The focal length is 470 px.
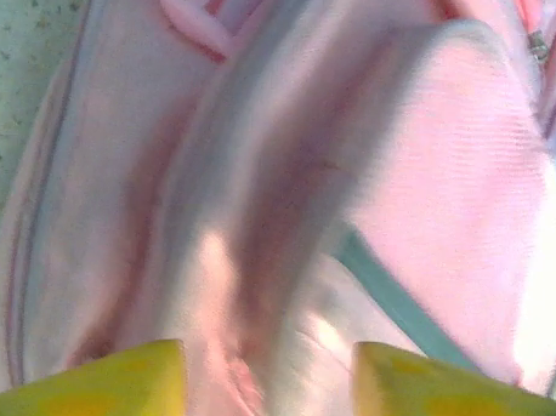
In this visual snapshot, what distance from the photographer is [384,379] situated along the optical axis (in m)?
0.07

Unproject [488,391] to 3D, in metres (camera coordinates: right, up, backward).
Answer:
(0.031, -0.027, -0.071)

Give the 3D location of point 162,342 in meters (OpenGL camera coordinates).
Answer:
(-0.021, -0.025, -0.087)

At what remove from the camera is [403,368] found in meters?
0.08

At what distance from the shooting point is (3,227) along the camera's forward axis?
0.16 metres

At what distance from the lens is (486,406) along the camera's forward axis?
7.0 cm

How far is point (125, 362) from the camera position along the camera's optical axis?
0.264ft

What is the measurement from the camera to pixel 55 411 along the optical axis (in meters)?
0.07

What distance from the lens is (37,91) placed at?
0.16 metres

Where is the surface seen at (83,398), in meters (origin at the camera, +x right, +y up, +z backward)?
(-0.029, -0.029, -0.071)

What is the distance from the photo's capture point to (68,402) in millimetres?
71

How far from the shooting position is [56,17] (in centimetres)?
16.4
